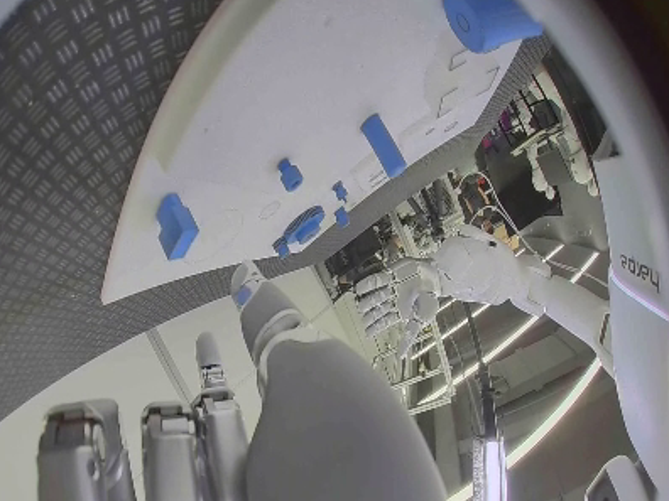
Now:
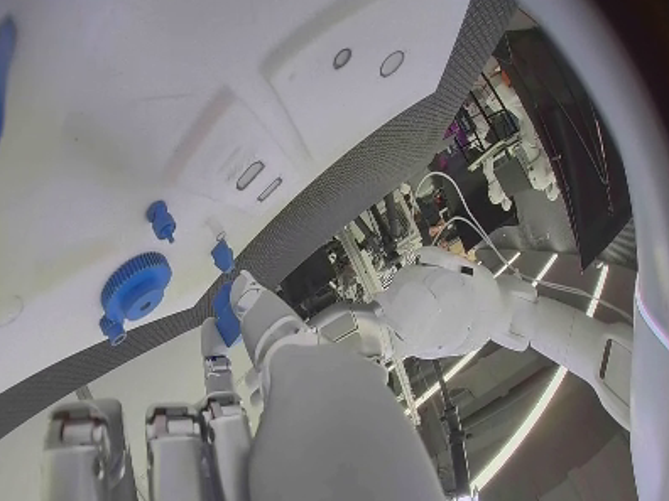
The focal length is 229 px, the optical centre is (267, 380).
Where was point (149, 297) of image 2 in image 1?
[310, 232]
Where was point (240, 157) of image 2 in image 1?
[374, 168]
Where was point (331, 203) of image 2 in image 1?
[397, 188]
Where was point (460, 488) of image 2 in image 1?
[489, 434]
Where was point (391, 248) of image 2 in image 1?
[437, 225]
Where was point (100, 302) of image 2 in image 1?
[280, 229]
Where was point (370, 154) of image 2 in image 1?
[428, 158]
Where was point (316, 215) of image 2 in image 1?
[386, 196]
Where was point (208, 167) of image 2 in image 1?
[362, 171]
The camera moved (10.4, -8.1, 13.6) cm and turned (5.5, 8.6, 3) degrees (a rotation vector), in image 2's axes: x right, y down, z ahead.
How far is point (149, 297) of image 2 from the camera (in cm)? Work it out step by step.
Match in image 1: (310, 232)
Lens distortion: too large to triangulate
Depth by eye ≈ 16.9 cm
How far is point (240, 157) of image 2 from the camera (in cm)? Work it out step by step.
Match in image 1: (374, 168)
Lens distortion: too large to triangulate
Depth by eye ≈ 11.9 cm
